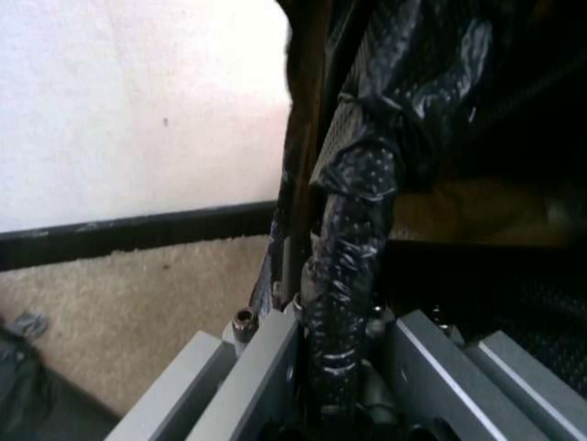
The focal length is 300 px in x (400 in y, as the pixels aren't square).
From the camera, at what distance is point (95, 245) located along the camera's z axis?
435 mm

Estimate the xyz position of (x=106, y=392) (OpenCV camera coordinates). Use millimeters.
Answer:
(-225, 153, 356)

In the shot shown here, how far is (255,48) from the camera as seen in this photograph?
0.330m

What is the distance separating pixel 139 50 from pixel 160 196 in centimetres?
16.3

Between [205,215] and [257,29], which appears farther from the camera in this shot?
[205,215]

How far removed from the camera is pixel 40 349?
0.372 meters

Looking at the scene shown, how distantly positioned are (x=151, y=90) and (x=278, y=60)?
0.472ft

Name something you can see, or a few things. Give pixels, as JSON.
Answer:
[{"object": "trash bag", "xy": [345, 245]}]

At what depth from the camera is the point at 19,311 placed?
0.393m

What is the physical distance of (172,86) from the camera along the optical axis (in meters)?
0.332

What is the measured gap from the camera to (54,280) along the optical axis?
418mm

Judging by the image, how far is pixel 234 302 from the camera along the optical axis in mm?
434

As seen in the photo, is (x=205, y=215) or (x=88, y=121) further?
(x=205, y=215)

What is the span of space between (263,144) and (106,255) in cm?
27.1

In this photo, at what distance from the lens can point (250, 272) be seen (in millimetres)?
462

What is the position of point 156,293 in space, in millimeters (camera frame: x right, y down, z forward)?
(-196, 76, 427)

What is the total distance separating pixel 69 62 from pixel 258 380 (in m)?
0.346

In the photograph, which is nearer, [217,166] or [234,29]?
[234,29]
